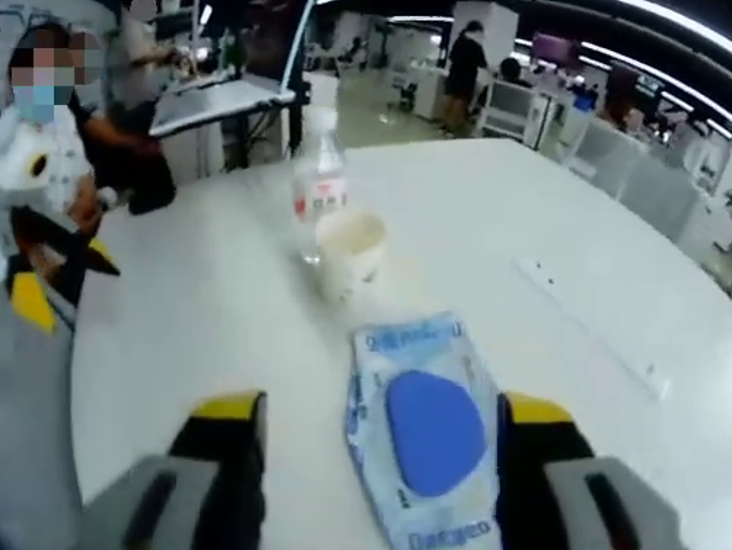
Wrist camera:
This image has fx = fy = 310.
The depth at the white strip at (x=592, y=330) is 30.3 cm.
The z-distance from the camera to the cup at (x=349, y=253) is 26.2 cm.
Measured in 3D, the distance from the desk at (x=225, y=95) to the white strip at (x=592, y=330) is 74.9 cm.
The z-distance from the camera to the wipes pack at (x=429, y=434) is 21.0 cm.
The distance from the camera to the desk at (x=225, y=95) is 49.8 cm.
